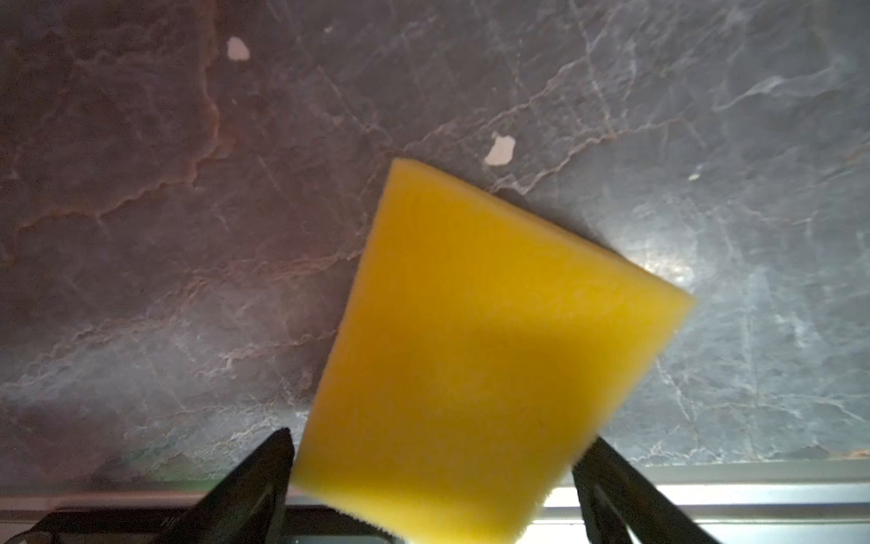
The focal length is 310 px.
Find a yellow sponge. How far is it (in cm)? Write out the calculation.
Location: (470, 352)
Edges: (343, 318), (595, 438)
Span in pixels = √((595 - 343)² + (438 - 318)²) = 279 px
Physical span ≈ 6.8 cm
Depth = focal length · physical span / span in pixels = 310 · 6.8 / 279 = 7.6 cm
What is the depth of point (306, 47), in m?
0.085
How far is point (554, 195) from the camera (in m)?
0.089
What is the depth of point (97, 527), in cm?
15.3
